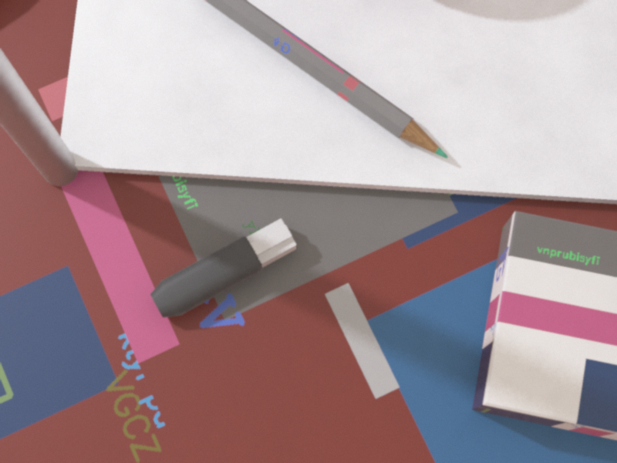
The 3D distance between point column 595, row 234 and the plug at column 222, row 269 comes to 13.4 cm.
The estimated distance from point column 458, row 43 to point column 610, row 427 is 15.6 cm.
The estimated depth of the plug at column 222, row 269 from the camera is 38.2 cm.
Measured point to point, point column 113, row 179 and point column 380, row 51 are 11.4 cm apart.
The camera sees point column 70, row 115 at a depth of 40.1 cm.
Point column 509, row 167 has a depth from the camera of 39.7 cm.
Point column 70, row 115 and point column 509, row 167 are 16.8 cm apart.
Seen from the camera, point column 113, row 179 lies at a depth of 40.3 cm.
